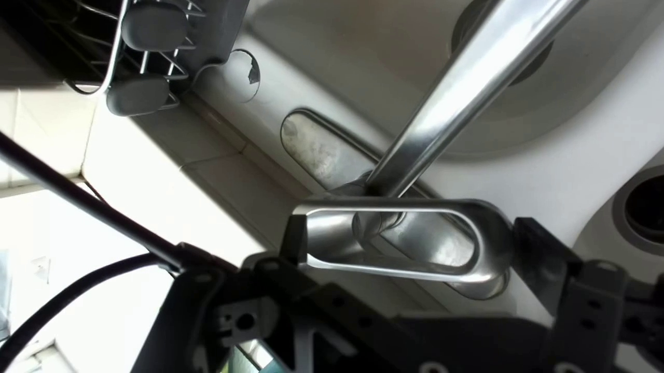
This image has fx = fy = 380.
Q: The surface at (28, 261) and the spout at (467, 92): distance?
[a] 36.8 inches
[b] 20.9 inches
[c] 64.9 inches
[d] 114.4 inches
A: b
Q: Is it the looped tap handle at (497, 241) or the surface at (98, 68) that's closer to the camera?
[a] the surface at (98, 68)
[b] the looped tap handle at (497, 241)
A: b
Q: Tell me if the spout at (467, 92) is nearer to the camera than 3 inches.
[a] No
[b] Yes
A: a
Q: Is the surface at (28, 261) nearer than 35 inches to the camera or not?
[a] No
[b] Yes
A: b
